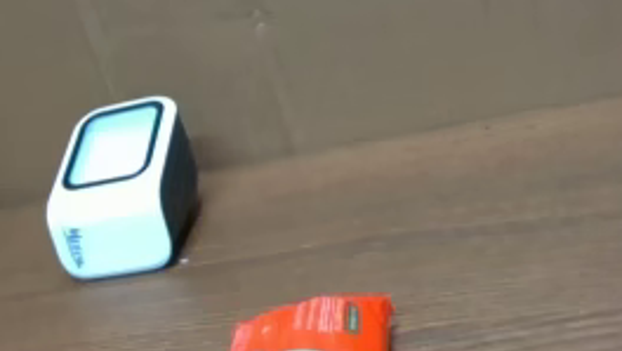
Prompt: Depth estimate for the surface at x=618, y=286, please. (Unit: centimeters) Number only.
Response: 39.3

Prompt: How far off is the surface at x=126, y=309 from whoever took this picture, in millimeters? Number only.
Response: 495

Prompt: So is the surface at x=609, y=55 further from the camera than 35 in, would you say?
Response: no

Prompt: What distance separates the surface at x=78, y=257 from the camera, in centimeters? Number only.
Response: 53.5

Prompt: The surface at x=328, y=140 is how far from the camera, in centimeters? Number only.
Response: 64.4

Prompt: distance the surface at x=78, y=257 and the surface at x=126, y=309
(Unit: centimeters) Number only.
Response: 6.6

